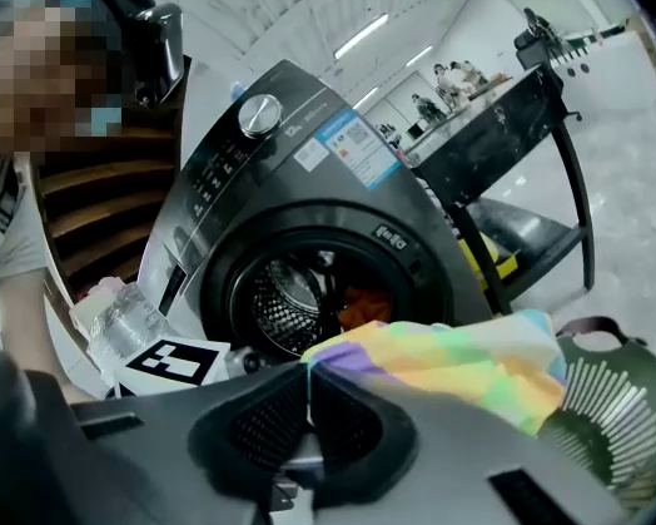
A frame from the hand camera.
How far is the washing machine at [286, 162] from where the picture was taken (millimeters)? 241
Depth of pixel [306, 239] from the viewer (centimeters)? 28.8
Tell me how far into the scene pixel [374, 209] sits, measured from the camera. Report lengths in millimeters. 259
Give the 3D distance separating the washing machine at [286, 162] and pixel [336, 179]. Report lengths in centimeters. 7.3
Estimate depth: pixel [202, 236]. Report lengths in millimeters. 274
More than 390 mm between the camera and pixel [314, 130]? No
